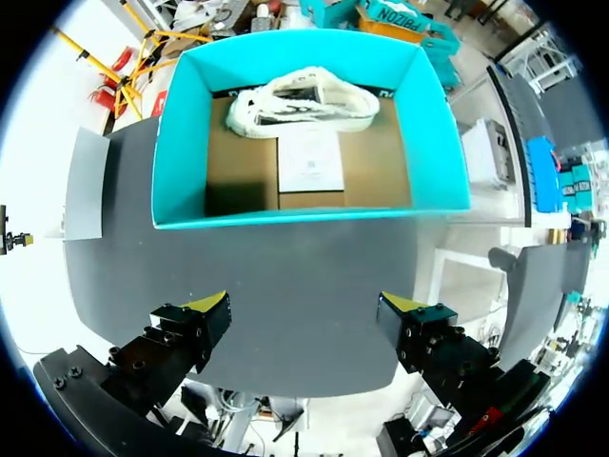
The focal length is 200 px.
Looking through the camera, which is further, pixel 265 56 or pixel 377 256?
pixel 377 256

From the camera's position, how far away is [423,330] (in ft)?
0.212

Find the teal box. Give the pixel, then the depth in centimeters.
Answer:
(181, 142), 24.3 centimeters

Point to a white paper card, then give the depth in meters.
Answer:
(310, 162), 0.345 meters

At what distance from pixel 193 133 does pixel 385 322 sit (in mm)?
365

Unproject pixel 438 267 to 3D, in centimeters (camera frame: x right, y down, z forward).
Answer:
(29.8, 9.1, 37.6)

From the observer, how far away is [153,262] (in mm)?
346

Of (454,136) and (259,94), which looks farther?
(259,94)

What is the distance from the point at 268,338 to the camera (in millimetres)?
352

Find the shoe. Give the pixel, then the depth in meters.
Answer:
[302,102], 0.241 meters

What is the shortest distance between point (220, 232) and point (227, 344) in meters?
0.238

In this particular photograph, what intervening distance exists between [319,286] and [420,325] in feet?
0.963

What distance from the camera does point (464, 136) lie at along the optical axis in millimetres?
371

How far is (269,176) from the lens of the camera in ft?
1.128

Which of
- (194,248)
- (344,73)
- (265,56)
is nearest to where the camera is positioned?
(265,56)

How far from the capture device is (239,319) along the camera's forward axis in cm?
35.0

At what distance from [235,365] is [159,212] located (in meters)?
0.360

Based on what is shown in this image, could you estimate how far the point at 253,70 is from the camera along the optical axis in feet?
0.882

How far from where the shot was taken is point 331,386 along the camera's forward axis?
356 mm

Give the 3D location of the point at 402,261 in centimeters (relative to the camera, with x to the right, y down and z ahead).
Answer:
(18.6, 6.7, 35.3)
